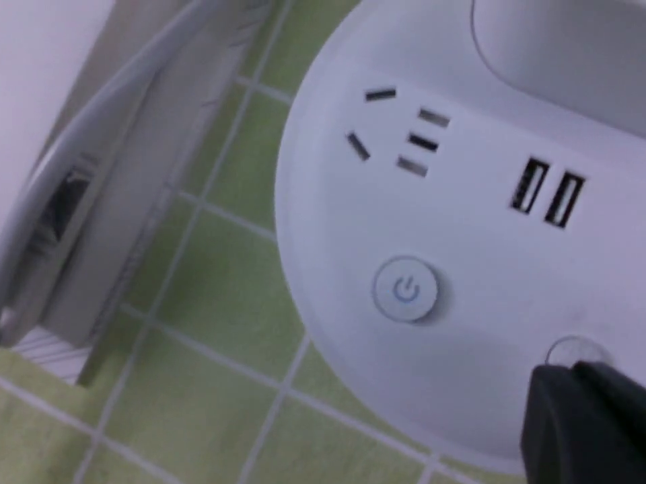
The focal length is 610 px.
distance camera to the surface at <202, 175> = 19.4 centimetres.
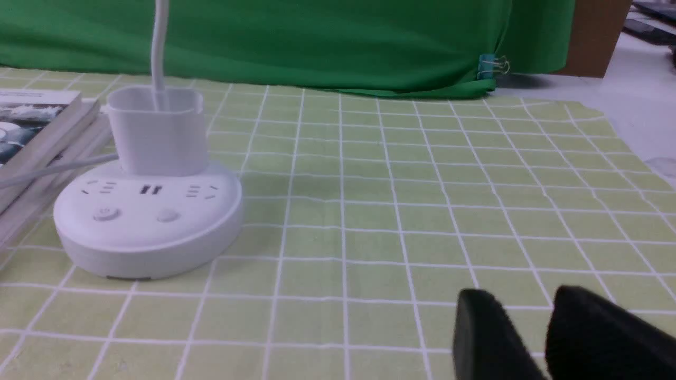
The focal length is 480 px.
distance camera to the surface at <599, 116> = 66.0 centimetres.
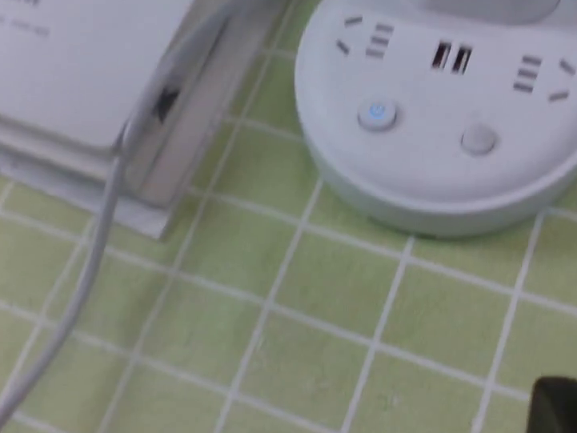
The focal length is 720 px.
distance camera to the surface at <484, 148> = 29.6 centimetres.
